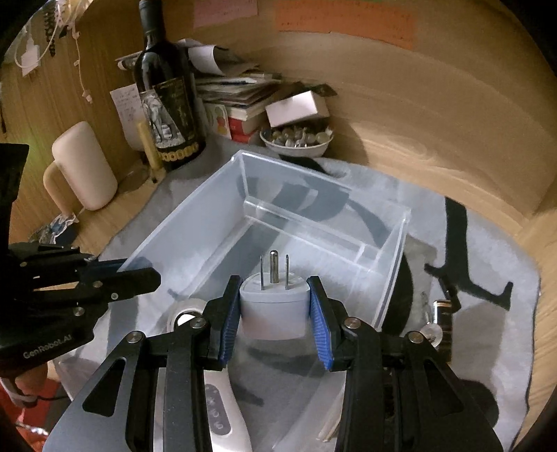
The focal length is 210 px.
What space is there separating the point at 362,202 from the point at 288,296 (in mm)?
102

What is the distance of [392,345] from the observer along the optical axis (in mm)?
66

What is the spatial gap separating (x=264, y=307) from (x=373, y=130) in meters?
0.311

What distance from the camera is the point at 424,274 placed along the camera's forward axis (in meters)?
0.185

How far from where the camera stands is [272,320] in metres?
0.103

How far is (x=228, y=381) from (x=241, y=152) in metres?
0.196

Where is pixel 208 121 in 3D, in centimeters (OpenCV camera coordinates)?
(-9.8, -16.6, 28.5)

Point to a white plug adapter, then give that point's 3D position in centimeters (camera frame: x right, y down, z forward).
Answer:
(273, 313), at (0.1, 4.2, 10.3)

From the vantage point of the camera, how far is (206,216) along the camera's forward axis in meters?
0.189

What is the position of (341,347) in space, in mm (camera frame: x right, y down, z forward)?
(26, 43, 68)

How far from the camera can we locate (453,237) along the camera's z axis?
20.7 centimetres

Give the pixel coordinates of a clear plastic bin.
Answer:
[296, 170]

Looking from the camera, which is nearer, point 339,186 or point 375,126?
point 339,186

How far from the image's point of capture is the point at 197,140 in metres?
0.269

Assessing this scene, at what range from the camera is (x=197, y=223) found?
0.591ft

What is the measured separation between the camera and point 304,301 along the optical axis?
0.340 feet

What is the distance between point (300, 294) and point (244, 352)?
9.1 cm

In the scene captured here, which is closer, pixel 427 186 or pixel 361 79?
pixel 361 79

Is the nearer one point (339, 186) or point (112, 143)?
point (339, 186)

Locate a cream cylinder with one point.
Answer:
(84, 167)
